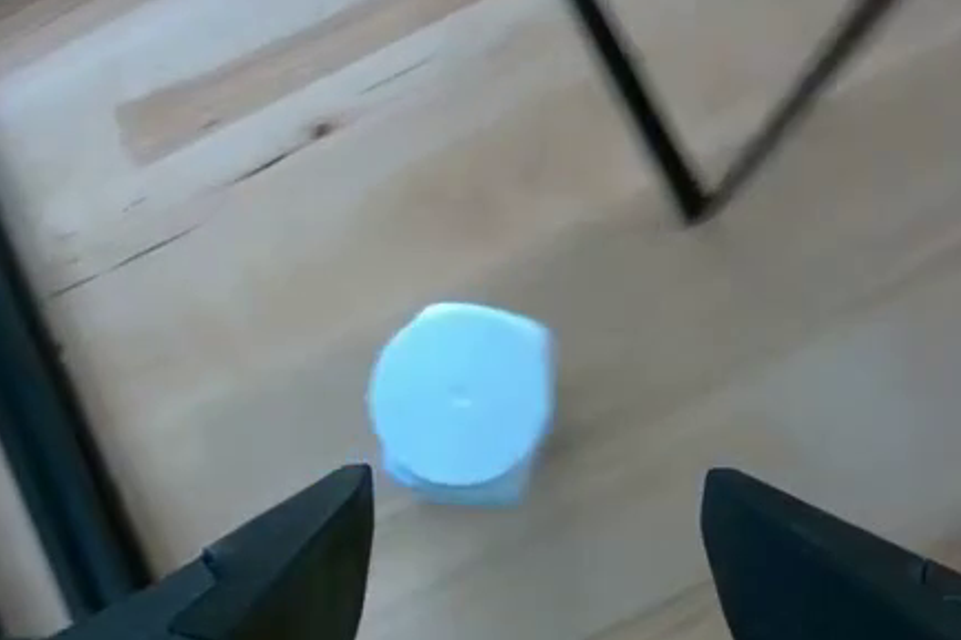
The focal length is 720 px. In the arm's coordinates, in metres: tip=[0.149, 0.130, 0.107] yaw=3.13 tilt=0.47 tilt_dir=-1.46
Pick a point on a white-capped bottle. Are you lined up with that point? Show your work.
White-capped bottle: pixel (463, 399)
Where the gripper would land: (544, 483)
Gap right in the picture ~ -0.018 m
Gap up in the picture ~ 0.020 m
Picture right, in the arm's axes = (cos(yaw), sin(yaw)) = (cos(3.13), sin(3.13)) = (-1.000, 0.012)
Picture up, in the arm's axes = (-sin(yaw), cos(yaw)) = (-0.012, -1.000)
Move = gap right * picture right + gap up * picture up = -0.018 * (-1.000, 0.012) + 0.020 * (-0.012, -1.000) = (0.018, -0.020) m
Target = tip + move = (0.149, 0.130) + (0.018, -0.020) = (0.167, 0.110) m
Distance to move = sqrt(0.018**2 + (-0.020)**2) = 0.027 m
Lined up (within 0.02 m)? 0.027 >= 0.02, so no
